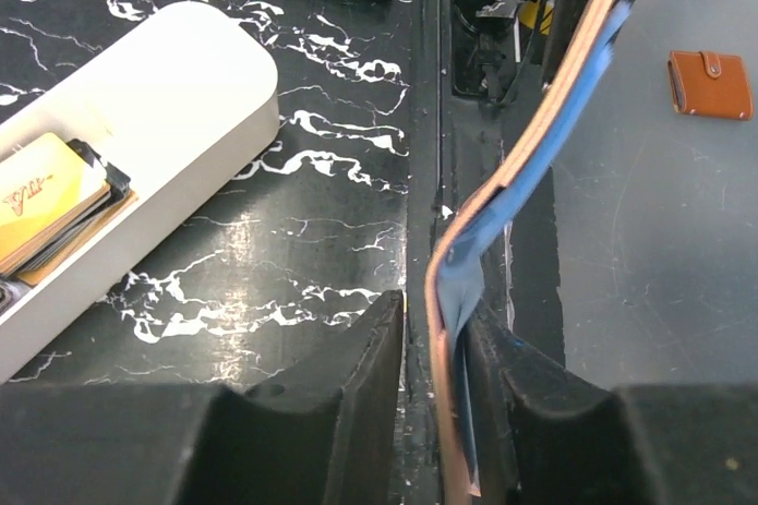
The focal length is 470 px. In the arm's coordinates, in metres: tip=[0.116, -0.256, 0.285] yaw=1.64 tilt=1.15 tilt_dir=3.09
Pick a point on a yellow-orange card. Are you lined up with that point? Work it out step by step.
Yellow-orange card: at (43, 183)
Going straight down, the gripper lands at: (429, 303)
Gap right in the image ≈ -0.218 m
Gap up in the image ≈ 0.102 m
Image right, in the arm's axes = (cos(yaw), sin(yaw)) = (cos(1.64), sin(1.64)) = (-0.069, 0.998)
Image up, in the arm's axes = (-sin(yaw), cos(yaw)) = (-0.998, -0.069)
Move = gap right · image right + gap up · image up = -0.218 · (-0.069, 0.998) + 0.102 · (-0.998, -0.069) = (-0.087, -0.225) m
New position = tip + move = (0.116, -0.256) + (-0.087, -0.225) = (0.029, -0.481) m
Distance to move = √((-0.087)² + (-0.225)²) = 0.241 m
Lined up (within 0.02 m)? 0.241 ≥ 0.02, so no
